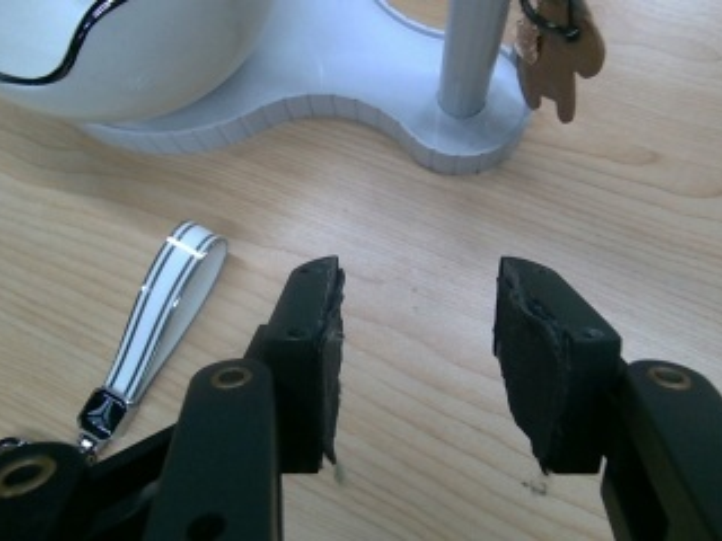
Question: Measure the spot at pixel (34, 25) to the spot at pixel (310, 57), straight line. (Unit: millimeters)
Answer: 112

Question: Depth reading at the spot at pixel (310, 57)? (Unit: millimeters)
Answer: 212

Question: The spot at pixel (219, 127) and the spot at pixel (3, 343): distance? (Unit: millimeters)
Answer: 127

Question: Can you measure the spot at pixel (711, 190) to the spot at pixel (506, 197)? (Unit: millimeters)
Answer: 84

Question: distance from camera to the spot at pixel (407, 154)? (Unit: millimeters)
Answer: 211

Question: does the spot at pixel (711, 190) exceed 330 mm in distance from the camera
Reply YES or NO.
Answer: NO

